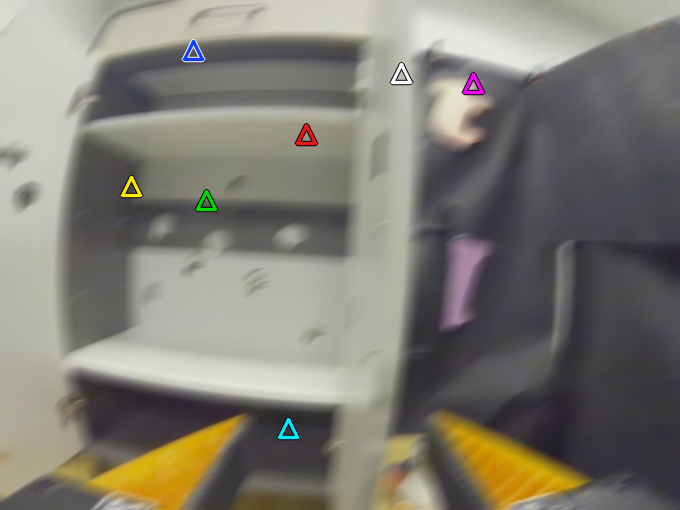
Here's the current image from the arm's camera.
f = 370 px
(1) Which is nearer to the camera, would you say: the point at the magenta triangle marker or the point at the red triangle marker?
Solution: the point at the red triangle marker
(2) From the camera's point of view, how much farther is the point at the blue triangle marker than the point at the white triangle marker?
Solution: approx. 26.2 centimetres
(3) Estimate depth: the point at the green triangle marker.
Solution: approx. 71.7 centimetres
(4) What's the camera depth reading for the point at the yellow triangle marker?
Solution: approx. 66.3 centimetres
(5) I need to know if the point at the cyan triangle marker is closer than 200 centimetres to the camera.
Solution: yes
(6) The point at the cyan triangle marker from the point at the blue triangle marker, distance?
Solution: approx. 83.2 centimetres
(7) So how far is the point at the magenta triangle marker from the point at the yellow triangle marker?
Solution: approx. 108.2 centimetres
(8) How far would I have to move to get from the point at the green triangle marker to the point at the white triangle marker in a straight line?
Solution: approx. 59.7 centimetres
